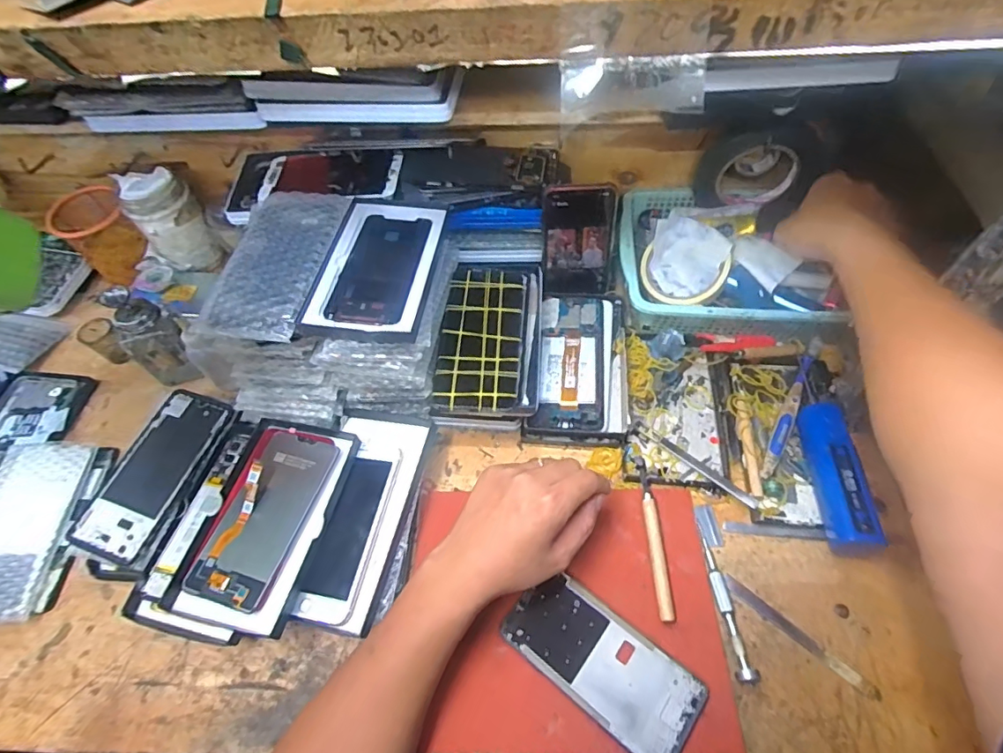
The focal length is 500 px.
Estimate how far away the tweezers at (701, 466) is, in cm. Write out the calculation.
Edges: (632, 425), (760, 507)
Physical span parallel to the image plane ≈ 14.8 cm
Span in pixels = √((760 − 632)² + (507 − 425)²) = 152 px
Distance = focal length × physical span ÷ span in pixels = 500 × 14.8 ÷ 152 = 48.7 cm
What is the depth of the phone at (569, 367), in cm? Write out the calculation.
Edges: (579, 296), (562, 437)
Physical span parallel to the image plane ≈ 15.0 cm
Span in pixels = √((579 − 562)² + (437 − 296)²) = 142 px
Distance = focal length × physical span ÷ span in pixels = 500 × 15.0 ÷ 142 = 52.8 cm
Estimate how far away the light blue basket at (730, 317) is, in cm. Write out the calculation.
Edges: (625, 297), (849, 316)
Physical span parallel to the image plane ≈ 25.7 cm
Span in pixels = √((849 − 625)² + (316 − 297)²) = 225 px
Distance = focal length × physical span ÷ span in pixels = 500 × 25.7 ÷ 225 = 57.1 cm
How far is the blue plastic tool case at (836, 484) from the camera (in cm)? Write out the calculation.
Edges: (817, 401), (859, 549)
Physical span parallel to the image plane ≈ 13.9 cm
Span in pixels = √((859 − 817)² + (549 − 401)²) = 154 px
Distance = focal length × physical span ÷ span in pixels = 500 × 13.9 ÷ 154 = 45.1 cm
